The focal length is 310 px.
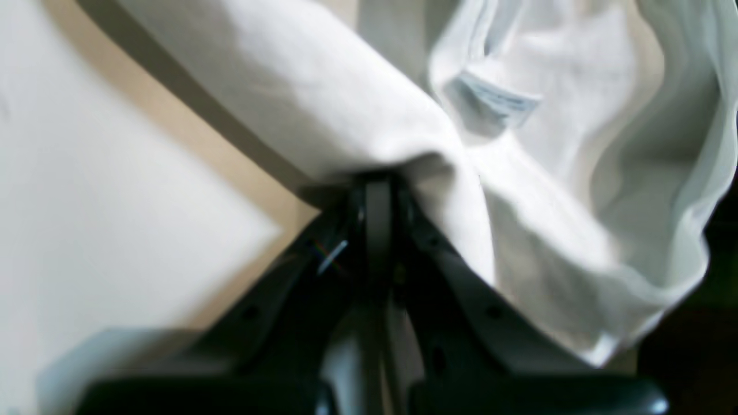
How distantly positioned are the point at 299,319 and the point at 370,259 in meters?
0.03

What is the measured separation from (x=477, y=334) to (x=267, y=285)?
46 millimetres

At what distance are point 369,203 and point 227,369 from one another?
6.3 cm

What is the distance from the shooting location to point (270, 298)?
67mm

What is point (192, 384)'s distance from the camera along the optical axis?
3.9 cm

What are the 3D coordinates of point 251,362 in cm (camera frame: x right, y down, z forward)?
(-2.1, 2.6, 5.4)

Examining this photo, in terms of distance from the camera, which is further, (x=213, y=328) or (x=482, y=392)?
(x=213, y=328)

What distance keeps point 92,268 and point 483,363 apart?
0.09 metres

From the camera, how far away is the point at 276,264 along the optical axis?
7.7 cm

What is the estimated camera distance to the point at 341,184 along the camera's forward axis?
110 mm

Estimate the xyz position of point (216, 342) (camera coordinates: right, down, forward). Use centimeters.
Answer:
(-2.9, 2.4, 5.7)

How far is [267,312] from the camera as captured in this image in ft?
0.21

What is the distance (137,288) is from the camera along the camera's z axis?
0.07 metres

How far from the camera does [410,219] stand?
9.6cm

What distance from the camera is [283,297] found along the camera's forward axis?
67 mm

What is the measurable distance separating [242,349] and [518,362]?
0.157 ft

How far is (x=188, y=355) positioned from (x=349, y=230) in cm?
4.9

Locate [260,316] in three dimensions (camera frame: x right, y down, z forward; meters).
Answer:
(-0.023, 0.021, 0.063)

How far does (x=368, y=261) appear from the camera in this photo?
0.10m
